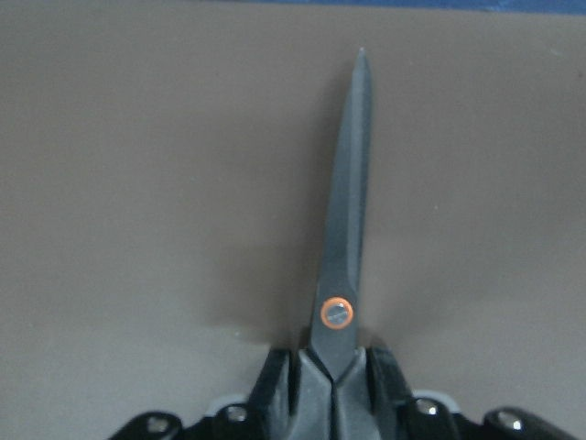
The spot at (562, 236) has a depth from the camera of 163 mm.
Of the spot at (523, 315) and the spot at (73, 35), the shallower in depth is the spot at (73, 35).
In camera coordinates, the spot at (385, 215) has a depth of 156 mm.
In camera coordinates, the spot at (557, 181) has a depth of 158 mm.
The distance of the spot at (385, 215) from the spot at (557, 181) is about 66 mm.
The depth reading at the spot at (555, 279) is 166 mm.
